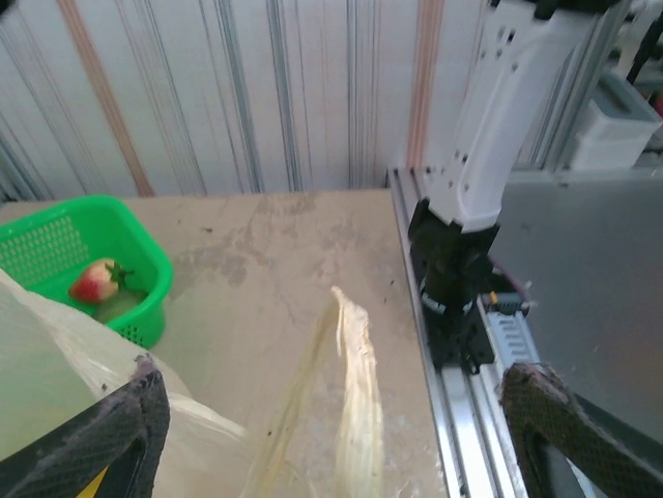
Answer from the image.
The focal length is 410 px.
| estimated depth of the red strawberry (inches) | 20.0 |
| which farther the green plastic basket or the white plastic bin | white plastic bin |
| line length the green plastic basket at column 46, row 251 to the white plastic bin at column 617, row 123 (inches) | 35.5 |
